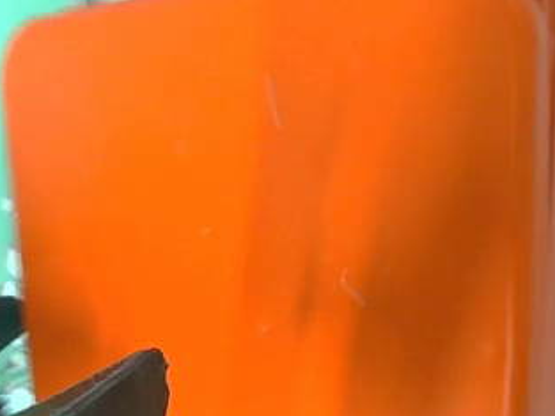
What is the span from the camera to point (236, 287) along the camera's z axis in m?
0.200

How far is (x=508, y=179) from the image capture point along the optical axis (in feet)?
0.501

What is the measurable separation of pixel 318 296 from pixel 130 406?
0.222 feet

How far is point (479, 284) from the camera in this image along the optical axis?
15.6 centimetres

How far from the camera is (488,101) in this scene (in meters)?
0.155

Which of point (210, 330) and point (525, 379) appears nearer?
point (525, 379)

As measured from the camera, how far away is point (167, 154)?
8.49 inches

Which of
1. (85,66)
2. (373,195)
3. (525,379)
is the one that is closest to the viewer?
(525,379)

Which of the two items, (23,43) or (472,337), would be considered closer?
(472,337)

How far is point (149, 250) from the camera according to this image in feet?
0.726

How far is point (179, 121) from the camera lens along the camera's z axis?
0.696 feet

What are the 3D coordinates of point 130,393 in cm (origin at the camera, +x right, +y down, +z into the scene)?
(-2.7, 3.4, 12.9)

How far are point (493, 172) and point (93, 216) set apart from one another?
5.38 inches

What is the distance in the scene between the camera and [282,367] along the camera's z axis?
7.52 inches

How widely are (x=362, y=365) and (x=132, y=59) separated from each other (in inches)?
4.62

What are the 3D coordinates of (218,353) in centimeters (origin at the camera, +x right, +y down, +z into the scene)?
(-1.7, 4.3, 20.5)

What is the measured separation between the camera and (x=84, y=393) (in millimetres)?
117

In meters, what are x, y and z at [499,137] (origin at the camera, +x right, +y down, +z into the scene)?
(0.050, -0.016, 0.154)

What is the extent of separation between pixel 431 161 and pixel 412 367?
51mm

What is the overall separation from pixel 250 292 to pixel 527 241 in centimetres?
8.0

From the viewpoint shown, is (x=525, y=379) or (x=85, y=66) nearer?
(x=525, y=379)

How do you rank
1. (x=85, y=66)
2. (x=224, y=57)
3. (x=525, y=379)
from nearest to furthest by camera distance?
(x=525, y=379) < (x=224, y=57) < (x=85, y=66)

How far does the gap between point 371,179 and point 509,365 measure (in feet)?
0.185
